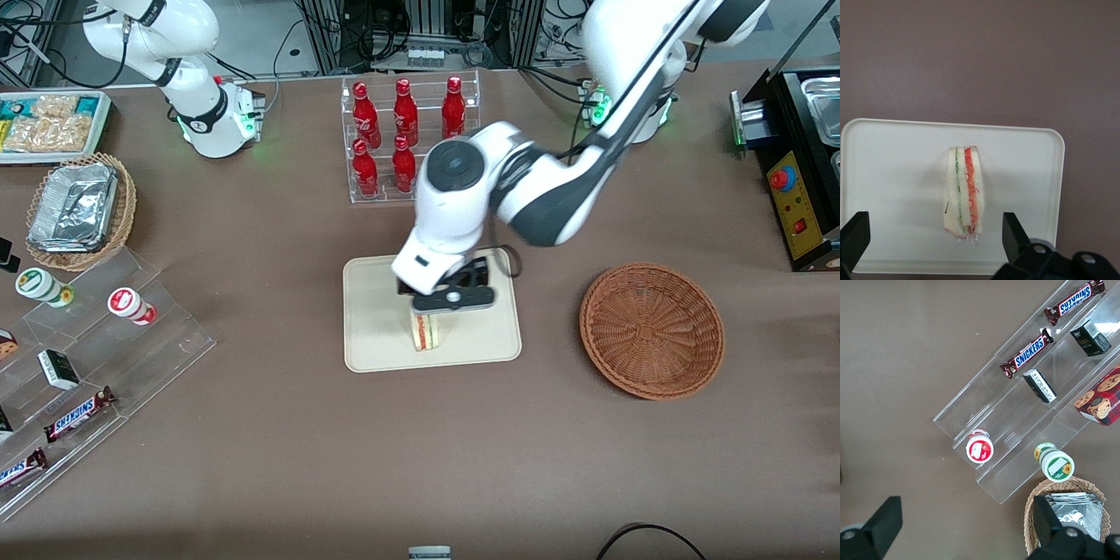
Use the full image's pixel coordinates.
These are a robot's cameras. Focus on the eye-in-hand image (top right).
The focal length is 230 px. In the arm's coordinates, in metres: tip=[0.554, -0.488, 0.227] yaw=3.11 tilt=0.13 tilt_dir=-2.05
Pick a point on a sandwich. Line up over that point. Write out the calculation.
Sandwich: pixel (964, 193)
Spot straight below the gripper: (939, 167)
Error right in the picture ≈ 0.036 m
Error up in the picture ≈ -0.030 m
Picture right, in the arm's axes = (cos(yaw), sin(yaw)) = (cos(3.11), sin(3.11)) = (-1.000, 0.032)
Picture up, in the arm's axes = (-sin(yaw), cos(yaw)) = (-0.032, -1.000)
Move = error right * picture right + error up * picture up = 0.036 * (-1.000, 0.032) + (-0.030) * (-0.032, -1.000) = (-0.035, 0.031) m
Goal = tip + move = (0.554, -0.488) + (-0.035, 0.031) = (0.519, -0.457) m
Distance to move = sqrt((-0.035)^2 + 0.031^2) = 0.047 m
Lined up to begin with (within 0.02 m)? 0.047 >= 0.02, so no
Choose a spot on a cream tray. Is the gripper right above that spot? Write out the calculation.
Cream tray: pixel (883, 175)
Spot straight below the gripper: (939, 167)
Error right in the picture ≈ -0.096 m
Error up in the picture ≈ -0.014 m
Picture right, in the arm's axes = (cos(yaw), sin(yaw)) = (cos(3.11), sin(3.11)) = (-1.000, 0.032)
Picture up, in the arm's axes = (-sin(yaw), cos(yaw)) = (-0.032, -1.000)
Move = error right * picture right + error up * picture up = -0.096 * (-1.000, 0.032) + (-0.014) * (-0.032, -1.000) = (0.096, 0.011) m
Goal = tip + move = (0.554, -0.488) + (0.096, 0.011) = (0.650, -0.477) m
Distance to move = sqrt(0.096^2 + 0.011^2) = 0.097 m
Lined up (within 0.02 m)? 0.097 >= 0.02, so no
